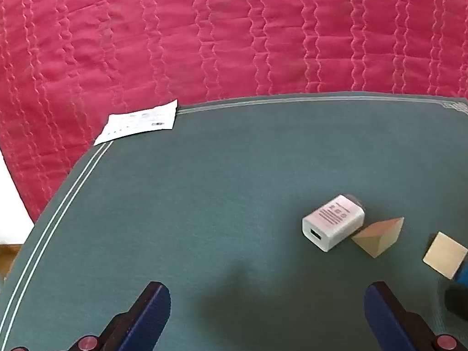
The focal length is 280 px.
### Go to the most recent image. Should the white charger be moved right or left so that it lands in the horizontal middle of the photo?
left

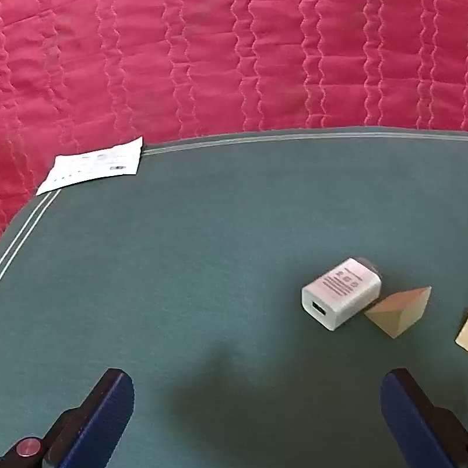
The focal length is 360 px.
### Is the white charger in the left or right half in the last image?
right

